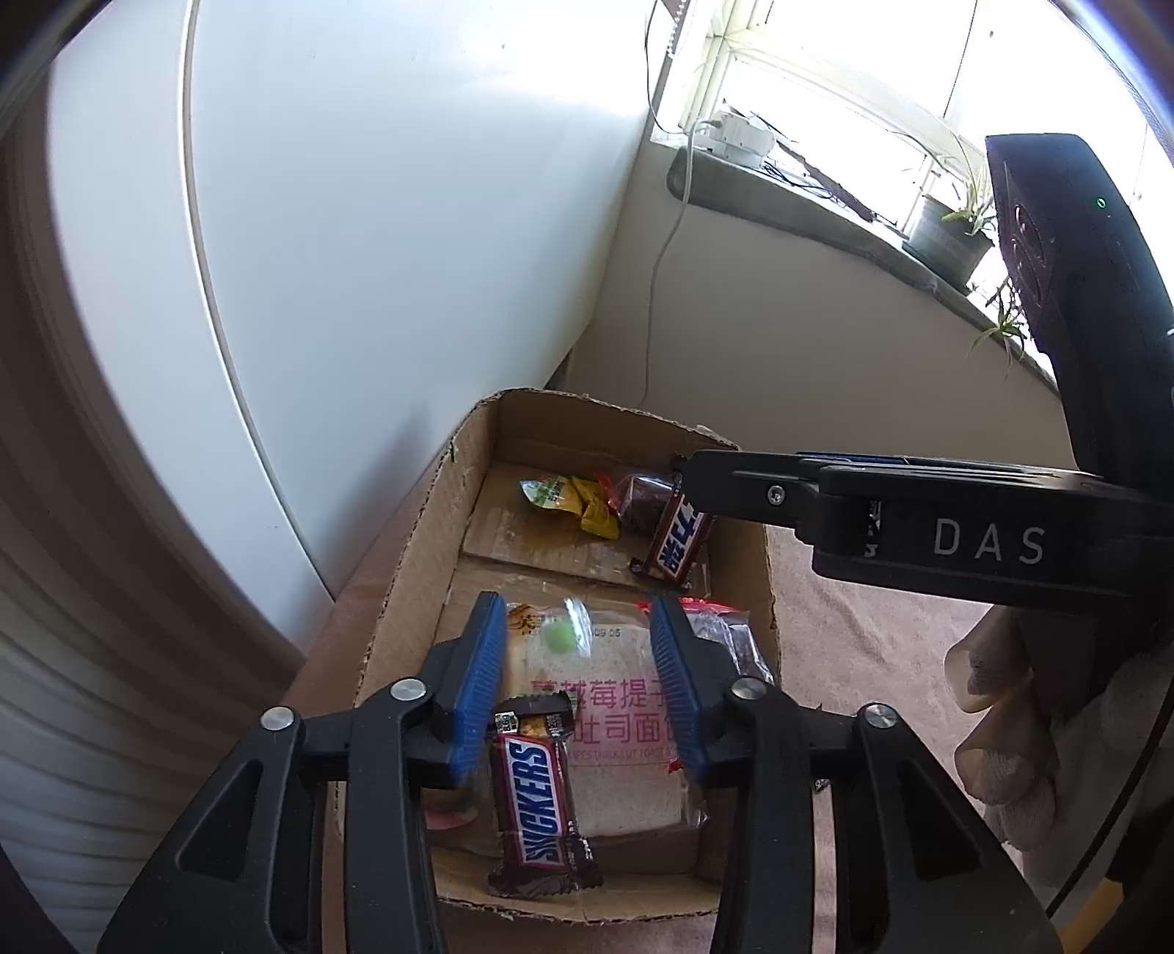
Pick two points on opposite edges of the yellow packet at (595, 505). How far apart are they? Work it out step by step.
True size ≈ 3.7 cm
Edge pixels: (591, 481), (602, 537)
Apparent size = sqrt((602 - 591)^2 + (537 - 481)^2) = 57 px
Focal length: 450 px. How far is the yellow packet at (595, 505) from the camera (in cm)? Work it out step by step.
Distance from the camera = focal length * true size / apparent size = 450 * 3.7 / 57 = 29.2 cm
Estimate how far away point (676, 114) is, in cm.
48.3
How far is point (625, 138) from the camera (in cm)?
42.3
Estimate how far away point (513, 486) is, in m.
0.292
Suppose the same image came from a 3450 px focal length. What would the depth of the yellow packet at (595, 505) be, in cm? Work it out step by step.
Distance from the camera = focal length * true size / apparent size = 3450 * 3.7 / 57 = 223.9 cm
